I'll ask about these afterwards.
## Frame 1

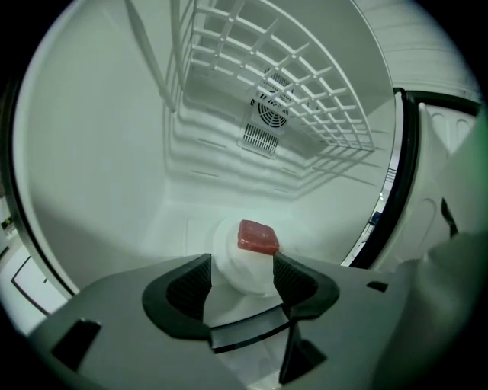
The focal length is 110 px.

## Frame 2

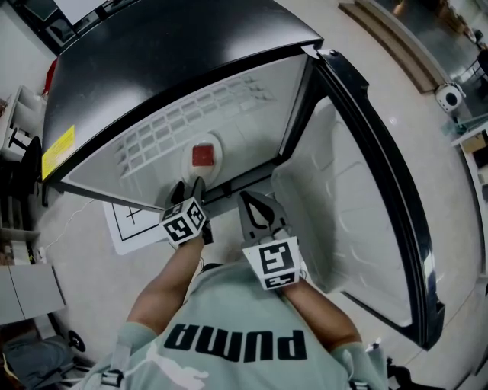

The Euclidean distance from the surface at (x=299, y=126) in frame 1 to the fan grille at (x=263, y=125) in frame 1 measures 9.2 cm.
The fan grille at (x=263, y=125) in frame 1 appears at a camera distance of 21.7 cm.
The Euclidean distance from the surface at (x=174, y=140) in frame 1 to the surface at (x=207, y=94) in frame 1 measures 9.9 cm.
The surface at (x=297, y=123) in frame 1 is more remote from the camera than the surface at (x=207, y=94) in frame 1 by 6.2 cm.
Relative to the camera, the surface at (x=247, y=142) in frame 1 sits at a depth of 22.3 cm.
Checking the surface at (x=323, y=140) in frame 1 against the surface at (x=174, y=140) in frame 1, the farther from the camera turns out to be the surface at (x=323, y=140) in frame 1.
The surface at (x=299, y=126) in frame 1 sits 23.2 cm from the camera.
